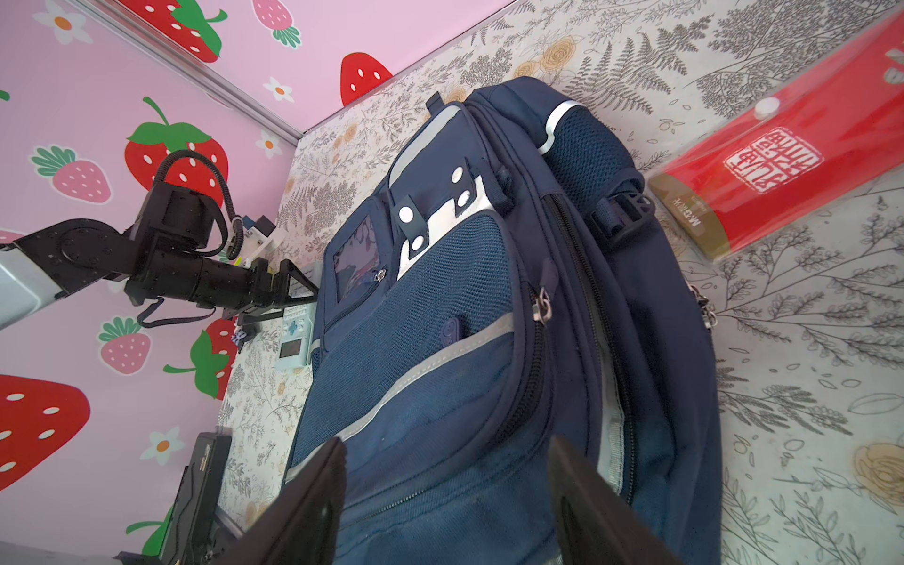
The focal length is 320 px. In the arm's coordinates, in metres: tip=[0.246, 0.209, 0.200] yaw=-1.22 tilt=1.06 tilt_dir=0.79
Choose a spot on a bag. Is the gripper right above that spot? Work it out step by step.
Bag: pixel (510, 322)
Spot straight below the gripper: (523, 448)
Offset right in the picture ≈ 0.001 m
Offset up in the picture ≈ 0.052 m
Picture right, in the arm's axes = (cos(yaw), sin(yaw)) = (cos(-1.22), sin(-1.22)) = (0.344, -0.939)
Picture up, in the arm's axes = (-sin(yaw), cos(yaw)) = (0.939, 0.344)
Move = offset right · picture right + offset up · picture up = 0.001 · (0.344, -0.939) + 0.052 · (0.939, 0.344) = (0.049, 0.017) m
New position = tip + move = (0.246, 0.209) + (0.049, 0.017) = (0.295, 0.226) m
Length of the move = √(0.049² + 0.017²) = 0.052 m
Lined up (within 0.02 m)? 0.052 ≥ 0.02, so no
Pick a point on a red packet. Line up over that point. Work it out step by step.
Red packet: pixel (773, 165)
Spot straight below the gripper: (523, 448)
Offset right in the picture ≈ 0.144 m
Offset up in the picture ≈ 0.156 m
Picture right, in the arm's axes = (cos(yaw), sin(yaw)) = (cos(-1.22), sin(-1.22)) = (0.344, -0.939)
Picture up, in the arm's axes = (-sin(yaw), cos(yaw)) = (0.939, 0.344)
Move = offset right · picture right + offset up · picture up = 0.144 · (0.344, -0.939) + 0.156 · (0.939, 0.344) = (0.196, -0.082) m
New position = tip + move = (0.246, 0.209) + (0.196, -0.082) = (0.442, 0.127) m
Length of the move = √(0.196² + (-0.082)²) = 0.212 m
Already lined up (within 0.02 m)? 0.212 ≥ 0.02, so no
